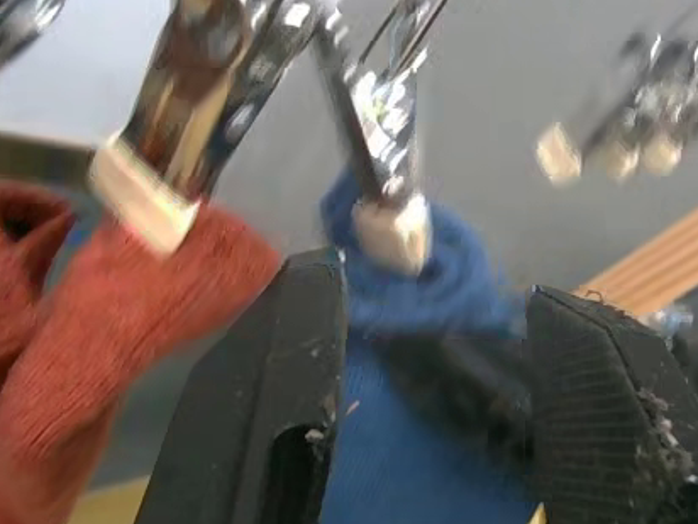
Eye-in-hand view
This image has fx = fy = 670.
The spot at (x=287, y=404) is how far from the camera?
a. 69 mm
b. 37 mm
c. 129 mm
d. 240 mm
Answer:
a.
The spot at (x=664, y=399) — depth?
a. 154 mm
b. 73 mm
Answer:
b.
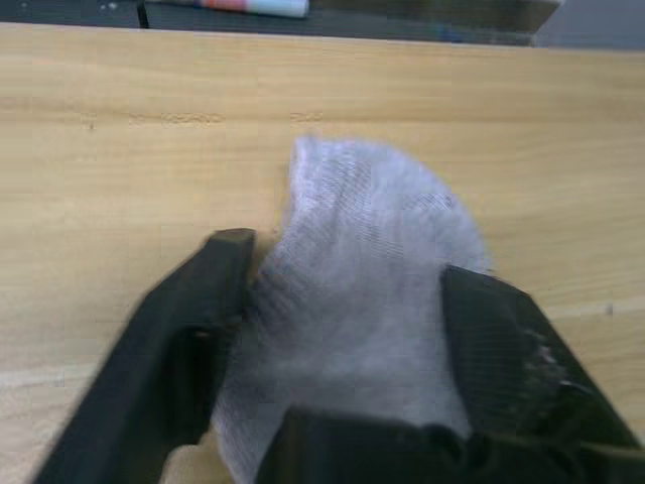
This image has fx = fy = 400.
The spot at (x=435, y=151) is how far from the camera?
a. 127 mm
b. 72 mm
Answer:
a.
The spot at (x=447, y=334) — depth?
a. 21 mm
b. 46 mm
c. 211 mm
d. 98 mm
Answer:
d.
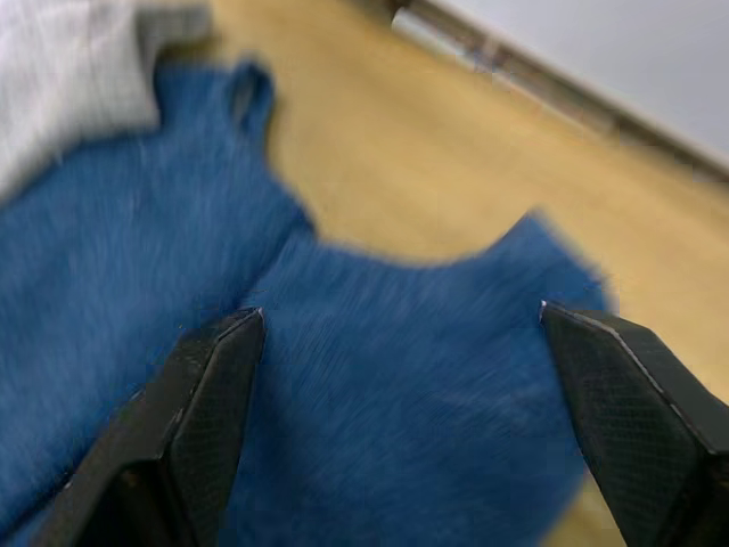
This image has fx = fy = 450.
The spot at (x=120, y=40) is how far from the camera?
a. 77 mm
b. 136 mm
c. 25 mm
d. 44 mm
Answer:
b.
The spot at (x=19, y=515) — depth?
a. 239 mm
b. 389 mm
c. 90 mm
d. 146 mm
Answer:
c.
